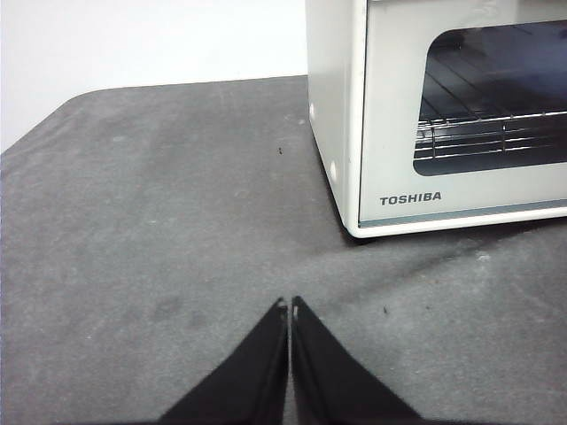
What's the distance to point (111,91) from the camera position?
around 68.7 cm
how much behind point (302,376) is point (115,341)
around 16.3 cm
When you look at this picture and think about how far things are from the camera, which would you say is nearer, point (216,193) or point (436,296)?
point (436,296)
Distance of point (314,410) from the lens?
around 7.6 cm
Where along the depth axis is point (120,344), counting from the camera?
around 24.9 cm
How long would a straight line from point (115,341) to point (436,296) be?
around 20.6 cm
